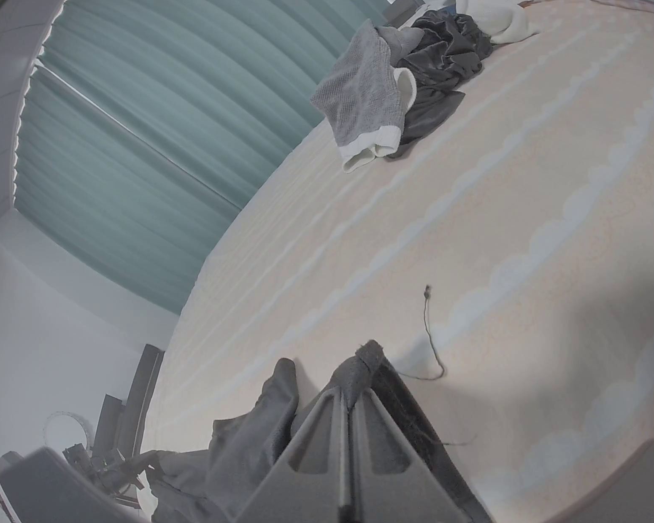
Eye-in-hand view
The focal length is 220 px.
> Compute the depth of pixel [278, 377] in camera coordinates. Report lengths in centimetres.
Approximately 16.9 cm.
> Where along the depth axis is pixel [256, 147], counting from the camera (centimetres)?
Close to 133.7 cm.
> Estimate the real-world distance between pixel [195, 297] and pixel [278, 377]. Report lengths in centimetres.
92.2 cm
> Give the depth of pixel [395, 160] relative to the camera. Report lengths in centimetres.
Roughly 23.5 cm.
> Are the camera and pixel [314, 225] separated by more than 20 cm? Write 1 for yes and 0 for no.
1
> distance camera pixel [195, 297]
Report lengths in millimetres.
Pixel [195, 297] sits about 902 mm away.
